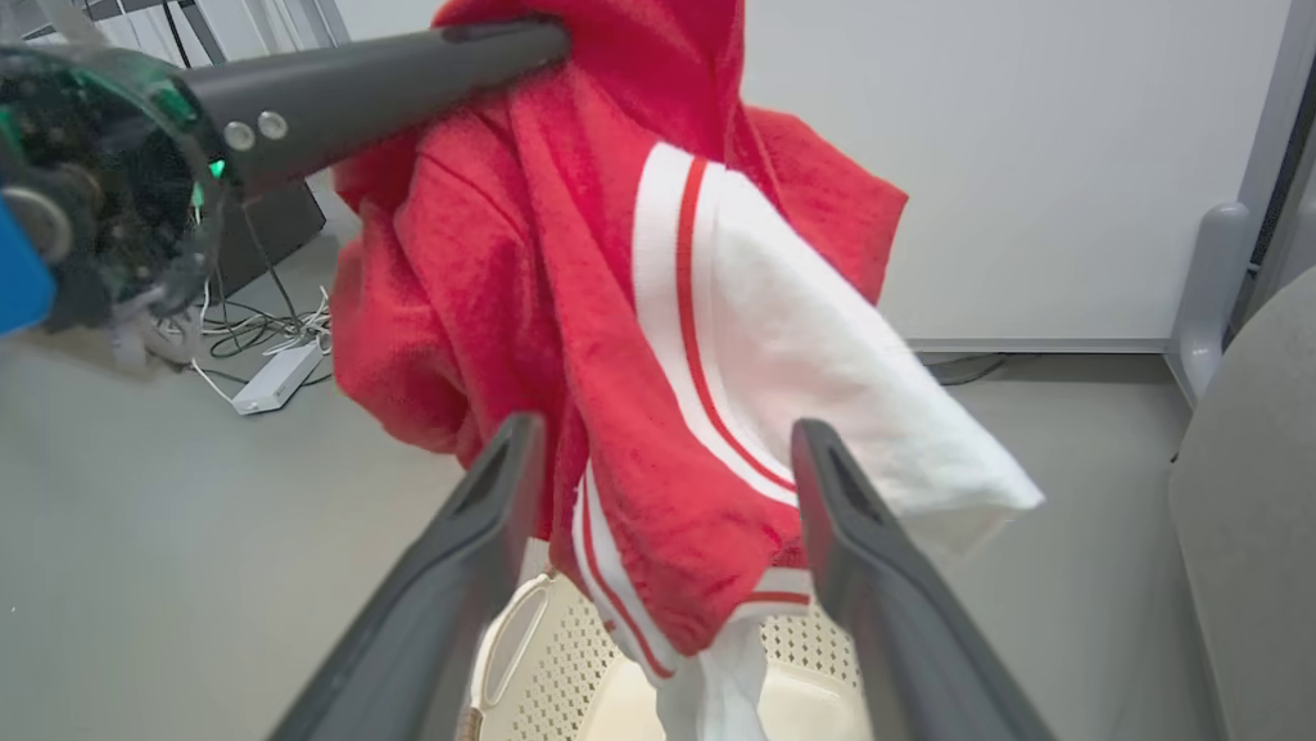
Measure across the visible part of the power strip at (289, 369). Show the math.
Physical size ≈ 19.9 cm
Edge pixels: (244, 415), (317, 342)
Apparent size = sqrt((317 - 244)^2 + (415 - 342)^2) = 103 px
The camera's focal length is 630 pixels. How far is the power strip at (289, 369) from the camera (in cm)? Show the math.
Depth = focal length * physical size / apparent size = 630 * 19.9 / 103 = 121.7 cm
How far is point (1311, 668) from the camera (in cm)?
28.5
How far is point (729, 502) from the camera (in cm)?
12.4
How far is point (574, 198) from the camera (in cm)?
13.5
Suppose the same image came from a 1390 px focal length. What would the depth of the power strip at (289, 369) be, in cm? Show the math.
Depth = focal length * physical size / apparent size = 1390 * 19.9 / 103 = 268.6 cm
